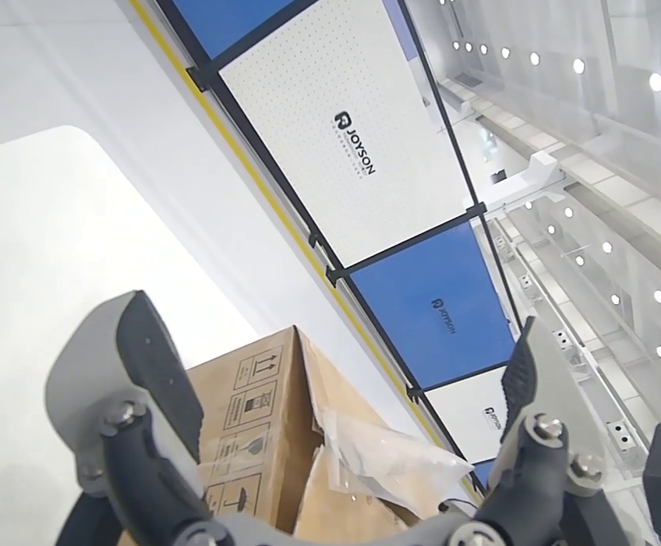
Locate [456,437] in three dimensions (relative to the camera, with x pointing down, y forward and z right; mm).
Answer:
(1711, 3691, 1307)

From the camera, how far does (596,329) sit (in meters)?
6.085

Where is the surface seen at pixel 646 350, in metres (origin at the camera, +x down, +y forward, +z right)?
(1.262, 5.707, 5.186)

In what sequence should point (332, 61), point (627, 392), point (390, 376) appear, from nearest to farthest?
1. point (332, 61)
2. point (390, 376)
3. point (627, 392)

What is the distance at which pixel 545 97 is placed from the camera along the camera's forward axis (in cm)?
696.3

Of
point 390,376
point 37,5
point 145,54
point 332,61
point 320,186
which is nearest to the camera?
point 37,5

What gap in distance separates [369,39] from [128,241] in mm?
2025

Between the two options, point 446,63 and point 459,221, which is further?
point 446,63

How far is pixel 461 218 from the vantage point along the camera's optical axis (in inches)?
97.41

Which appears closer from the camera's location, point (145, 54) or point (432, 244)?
point (145, 54)

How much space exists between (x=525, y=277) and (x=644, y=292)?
1.763 meters

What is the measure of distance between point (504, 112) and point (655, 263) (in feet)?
13.299

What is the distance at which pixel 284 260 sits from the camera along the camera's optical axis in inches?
88.20

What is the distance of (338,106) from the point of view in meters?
2.187

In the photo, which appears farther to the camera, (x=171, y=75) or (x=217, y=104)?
(x=217, y=104)

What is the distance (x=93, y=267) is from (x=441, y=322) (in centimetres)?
284.0

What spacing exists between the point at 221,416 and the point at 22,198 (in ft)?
0.870

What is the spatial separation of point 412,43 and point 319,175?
0.872 m

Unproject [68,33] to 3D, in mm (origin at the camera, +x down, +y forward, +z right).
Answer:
(-870, 1379, -955)

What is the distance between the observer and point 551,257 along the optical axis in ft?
21.881

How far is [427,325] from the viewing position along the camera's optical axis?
2.972 m

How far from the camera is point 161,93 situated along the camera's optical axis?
5.824 feet

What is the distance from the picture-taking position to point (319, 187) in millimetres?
2439
